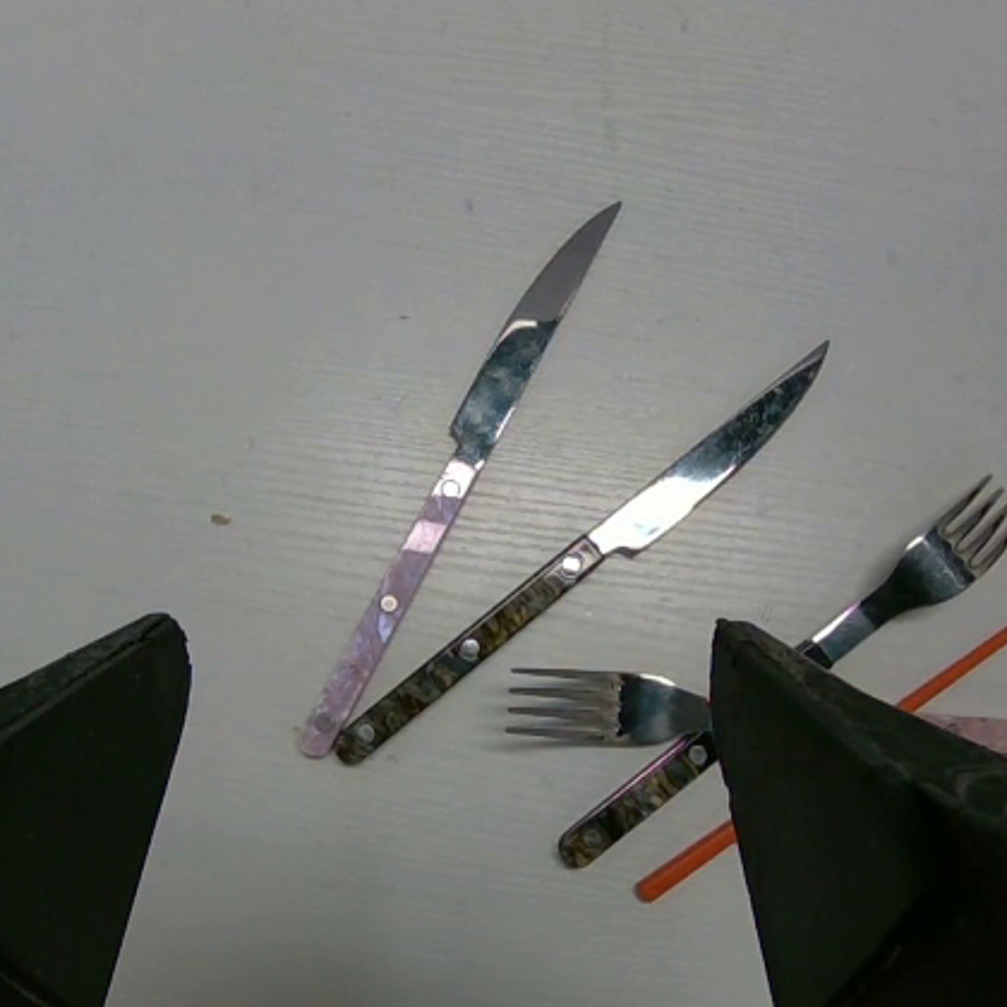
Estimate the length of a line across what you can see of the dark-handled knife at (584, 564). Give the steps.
Real size ≈ 21.8 cm
Edges: (340, 759), (810, 386)
Size in the image = √((810 - 340)² + (759 - 386)²) = 600 px
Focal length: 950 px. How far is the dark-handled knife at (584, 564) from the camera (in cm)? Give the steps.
Distance from the camera = focal length · real size / size in the image = 950 · 21.8 / 600 = 34.5 cm
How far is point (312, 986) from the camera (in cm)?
31.0
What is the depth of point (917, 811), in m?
0.08
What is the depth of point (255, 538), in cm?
33.5
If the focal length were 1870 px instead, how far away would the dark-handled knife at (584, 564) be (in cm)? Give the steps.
Distance from the camera = focal length · real size / size in the image = 1870 · 21.8 / 600 = 67.9 cm
